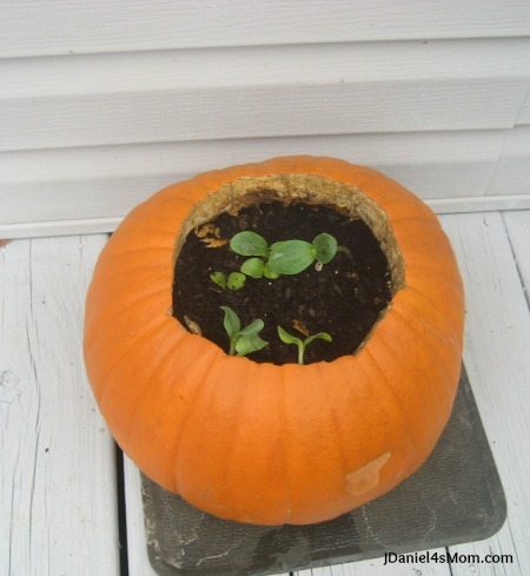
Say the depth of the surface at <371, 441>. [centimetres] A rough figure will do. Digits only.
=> 85
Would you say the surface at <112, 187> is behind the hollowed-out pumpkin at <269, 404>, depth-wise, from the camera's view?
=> Yes.
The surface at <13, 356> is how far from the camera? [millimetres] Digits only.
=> 1071
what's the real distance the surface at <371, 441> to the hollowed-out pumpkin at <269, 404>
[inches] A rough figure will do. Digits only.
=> 3
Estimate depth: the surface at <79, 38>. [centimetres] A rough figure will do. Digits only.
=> 95
